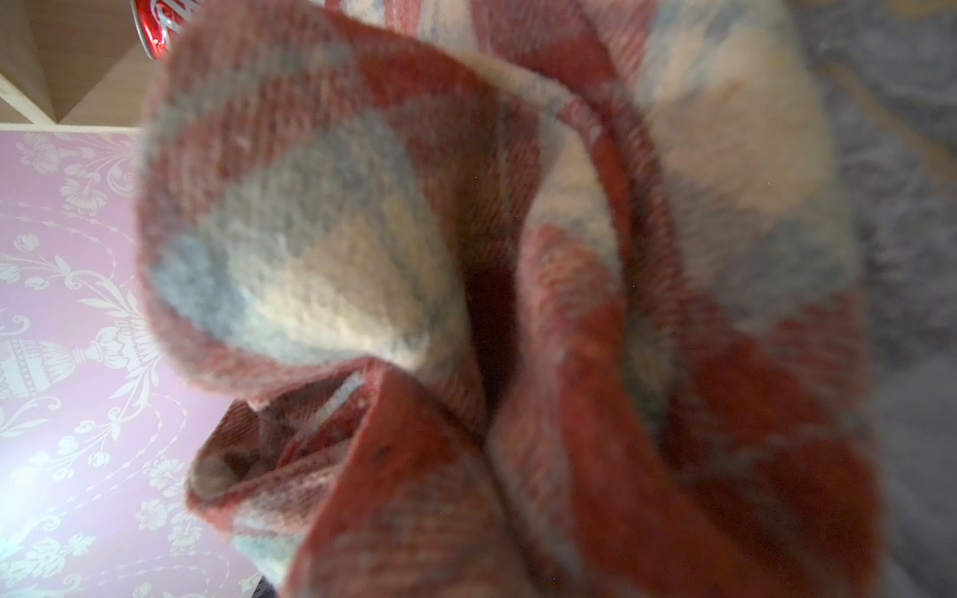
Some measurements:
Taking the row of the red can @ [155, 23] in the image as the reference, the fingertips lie below it.
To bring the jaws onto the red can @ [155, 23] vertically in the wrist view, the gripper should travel 6 inches up.
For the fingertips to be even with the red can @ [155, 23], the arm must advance 9 inches.
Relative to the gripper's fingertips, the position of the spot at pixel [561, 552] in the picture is lower.
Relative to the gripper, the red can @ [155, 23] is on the left.
